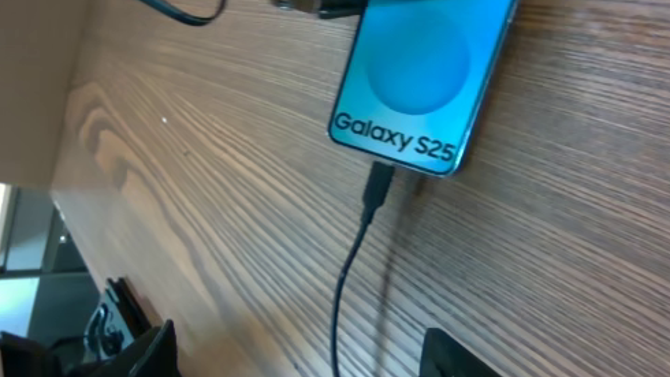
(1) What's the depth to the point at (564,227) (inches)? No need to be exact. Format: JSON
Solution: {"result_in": 8}
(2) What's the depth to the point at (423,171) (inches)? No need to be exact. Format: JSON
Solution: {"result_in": 9}
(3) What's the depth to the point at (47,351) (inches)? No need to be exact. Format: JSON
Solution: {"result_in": 14}
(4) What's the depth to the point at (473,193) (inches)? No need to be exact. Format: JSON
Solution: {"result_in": 9}
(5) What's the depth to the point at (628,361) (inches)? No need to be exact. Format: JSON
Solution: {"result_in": 7}
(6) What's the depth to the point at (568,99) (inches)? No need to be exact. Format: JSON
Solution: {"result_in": 8}
